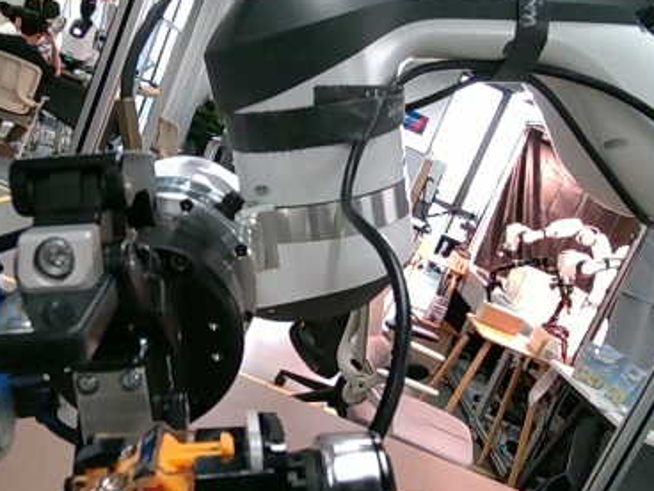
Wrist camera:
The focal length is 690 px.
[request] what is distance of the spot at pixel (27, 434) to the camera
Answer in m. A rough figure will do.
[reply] 0.87 m
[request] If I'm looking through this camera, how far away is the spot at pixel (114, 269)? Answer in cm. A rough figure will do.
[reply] 23 cm
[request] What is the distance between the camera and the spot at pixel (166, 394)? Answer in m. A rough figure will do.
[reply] 0.28 m
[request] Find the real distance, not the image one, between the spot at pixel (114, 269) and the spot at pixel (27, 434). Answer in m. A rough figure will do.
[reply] 0.75 m
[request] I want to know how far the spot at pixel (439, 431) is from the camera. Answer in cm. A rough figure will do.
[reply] 249 cm
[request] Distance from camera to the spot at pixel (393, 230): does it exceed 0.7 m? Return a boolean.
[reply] False
